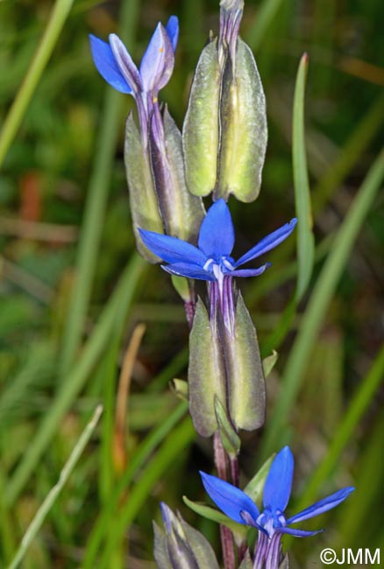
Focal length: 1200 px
**i need the depth for the blue star-shaped flower @ x=211, y=249
[1] 2.5 inches
[2] 5.3 inches
[3] 3.6 inches**
[2]

**Find the distance between the spot at pixel x=171, y=259 and the green leaf @ x=302, y=186.
[1] 0.2 inches
[2] 0.4 inches
[3] 1.5 inches
[4] 0.7 inches**
[3]

**In three-dimensional space, how far apart are the blue flower petal @ x=322, y=505 and the blue star-shaped flower @ x=211, y=249?
[1] 1.2 inches
[2] 2.3 inches**
[1]

**Farther one, the green leaf @ x=302, y=186 or the green seed pod @ x=225, y=123?
[1] the green seed pod
[2] the green leaf**
[2]

